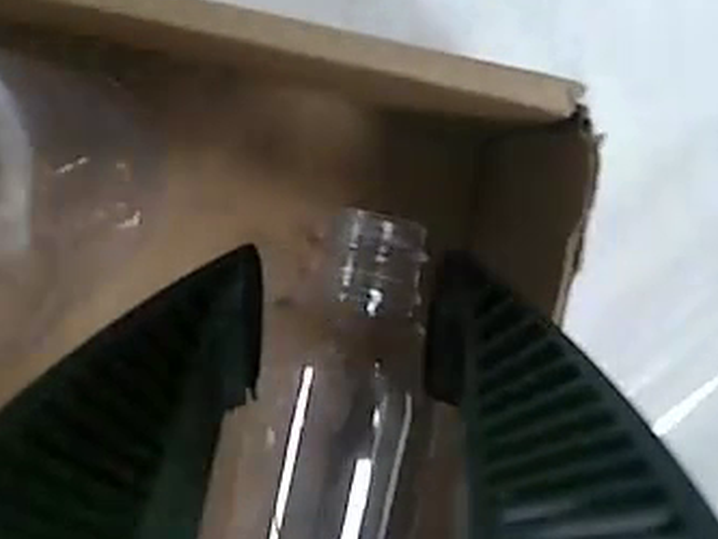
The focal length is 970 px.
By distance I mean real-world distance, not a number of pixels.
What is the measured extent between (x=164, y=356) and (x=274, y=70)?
2.24 inches

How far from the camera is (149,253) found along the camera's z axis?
0.604ft

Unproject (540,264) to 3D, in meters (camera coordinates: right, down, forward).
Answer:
(0.027, -0.001, 0.147)

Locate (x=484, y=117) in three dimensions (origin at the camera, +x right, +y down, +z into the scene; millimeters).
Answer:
(20, -24, 153)

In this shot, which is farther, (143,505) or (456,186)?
(456,186)

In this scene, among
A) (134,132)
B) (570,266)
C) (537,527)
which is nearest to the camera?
(537,527)

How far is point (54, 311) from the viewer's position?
18.3cm

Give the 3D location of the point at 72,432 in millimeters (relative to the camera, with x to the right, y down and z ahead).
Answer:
(-30, 17, 103)

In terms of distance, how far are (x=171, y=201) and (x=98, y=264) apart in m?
0.018

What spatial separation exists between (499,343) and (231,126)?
82mm

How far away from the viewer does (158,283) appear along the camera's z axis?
185 millimetres

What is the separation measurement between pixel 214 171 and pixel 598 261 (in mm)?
77

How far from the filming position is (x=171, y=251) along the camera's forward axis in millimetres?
184

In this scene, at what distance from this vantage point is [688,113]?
0.628 feet

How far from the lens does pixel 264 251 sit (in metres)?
0.185

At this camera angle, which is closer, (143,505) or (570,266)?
(143,505)

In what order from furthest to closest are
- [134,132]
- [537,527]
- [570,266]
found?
[134,132]
[570,266]
[537,527]

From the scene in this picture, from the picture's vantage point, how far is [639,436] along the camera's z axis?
10.4 cm

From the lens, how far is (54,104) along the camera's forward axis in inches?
7.01

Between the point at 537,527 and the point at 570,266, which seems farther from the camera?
the point at 570,266

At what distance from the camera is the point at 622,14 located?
0.189m

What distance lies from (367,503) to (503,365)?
79 millimetres
